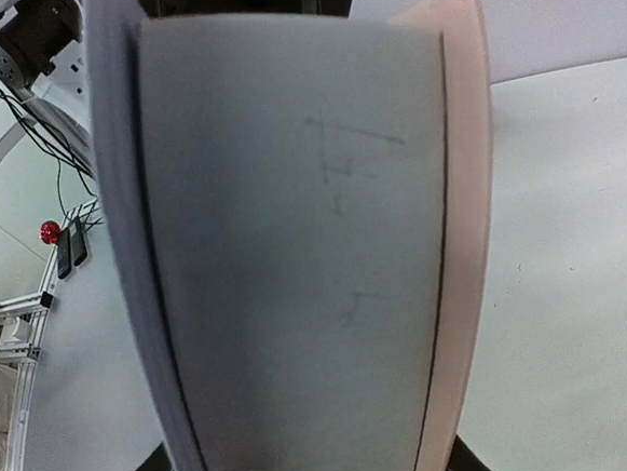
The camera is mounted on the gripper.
The distance from the camera to point [55, 290] is 25.9in.
The distance from the camera to point [101, 349] is 20.2in.
The distance from the camera to point [100, 238] is 26.8in.
The distance from the camera to point [92, 304] is 22.9in.
The distance from the camera to point [95, 421] is 17.5in.
The distance from the camera to point [8, 172] is 32.4in.
